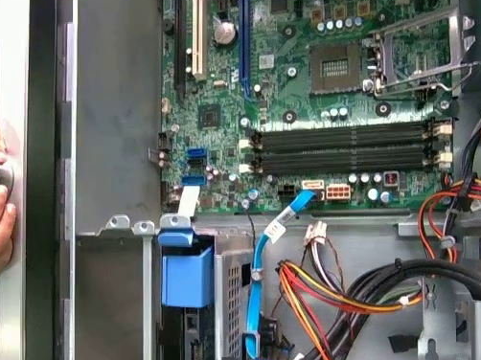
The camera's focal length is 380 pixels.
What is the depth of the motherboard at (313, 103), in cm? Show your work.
Real size ≈ 23.9 cm
Edge pixels: (162, 103), (450, 103)
Apparent size = 450 − 162 = 288 px
Distance from the camera = focal length × real size / apparent size = 380 × 23.9 / 288 = 31.5 cm
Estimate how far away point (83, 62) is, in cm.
25.7
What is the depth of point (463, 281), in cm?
21.7
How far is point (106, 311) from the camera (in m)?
0.273
